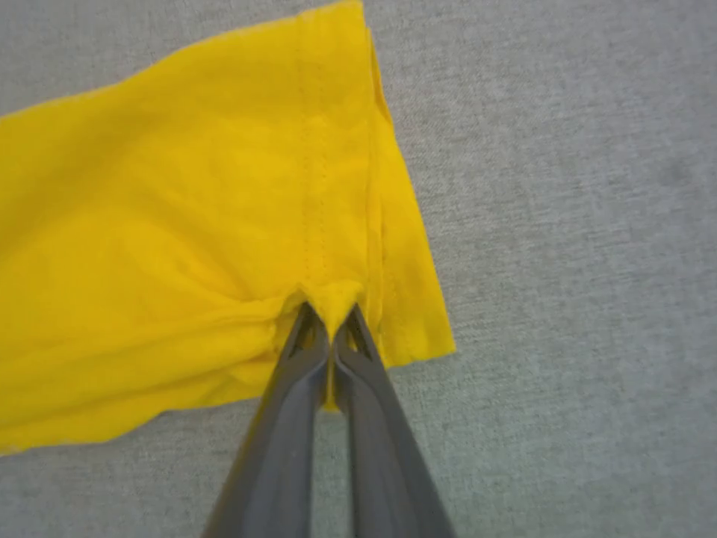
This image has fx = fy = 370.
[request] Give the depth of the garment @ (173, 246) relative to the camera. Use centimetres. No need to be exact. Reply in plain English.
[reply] Looking through the camera, the garment @ (173, 246) is about 11 cm away.
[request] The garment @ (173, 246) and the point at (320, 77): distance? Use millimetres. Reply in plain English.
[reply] The 3D distance between the garment @ (173, 246) and the point at (320, 77) comes to 70 mm.
